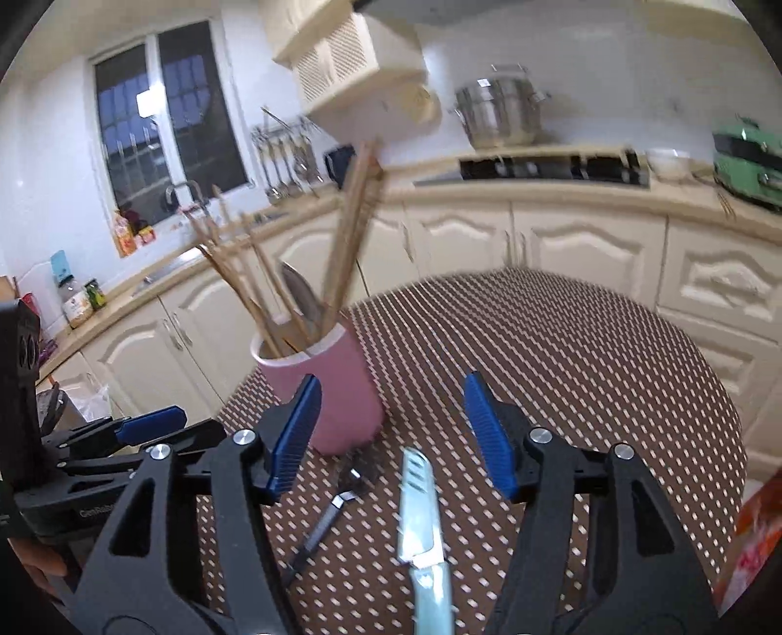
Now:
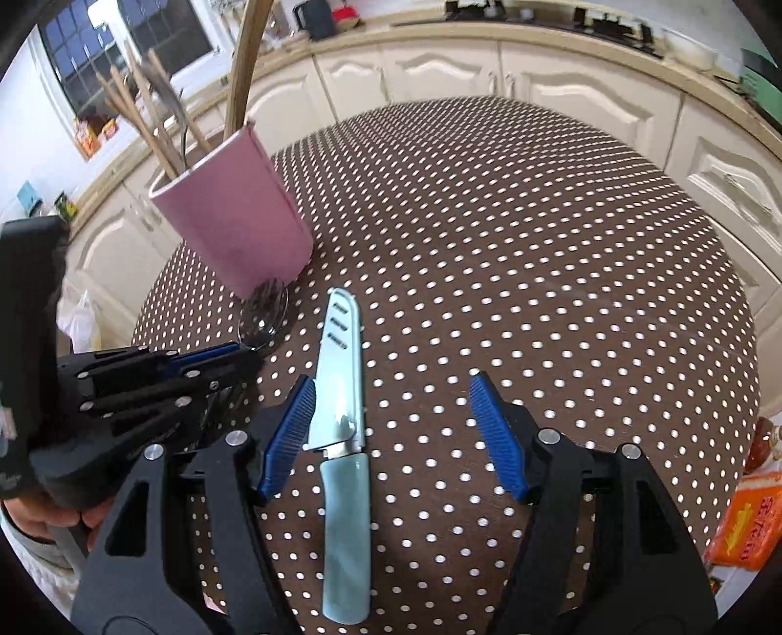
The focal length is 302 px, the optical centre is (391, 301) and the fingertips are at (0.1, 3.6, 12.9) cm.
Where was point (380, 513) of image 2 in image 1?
[465, 614]
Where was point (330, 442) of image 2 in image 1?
[415, 553]
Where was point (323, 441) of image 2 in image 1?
[409, 553]
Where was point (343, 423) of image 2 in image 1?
[425, 538]
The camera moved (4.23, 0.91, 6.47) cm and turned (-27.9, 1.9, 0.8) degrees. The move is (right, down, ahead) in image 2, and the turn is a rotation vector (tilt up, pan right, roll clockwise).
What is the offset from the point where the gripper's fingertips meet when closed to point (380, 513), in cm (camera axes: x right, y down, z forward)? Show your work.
Match in image 1: (465, 614)
Lens distortion: too large to triangulate
Estimated depth: about 11.4 cm
Right of the camera: about -0.5 cm
Down from the camera: about 9.8 cm
Offset = (right, down, depth) - fingertips = (-0.5, 9.8, 11.4) - (0.1, 3.6, 12.9) = (-0.6, 6.2, -1.5) cm
Between the fingers? no
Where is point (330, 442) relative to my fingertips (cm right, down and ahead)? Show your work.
Match in image 1: (415, 553)
Lens distortion: too large to triangulate
Estimated depth: about 13.0 cm
Right of the camera: about -2.9 cm
Down from the camera: about 6.7 cm
Offset = (right, down, depth) - fingertips = (-2.9, 6.7, 13.0) - (0.1, 3.6, 12.9) = (-3.0, 3.1, 0.1) cm
Between the fingers? no
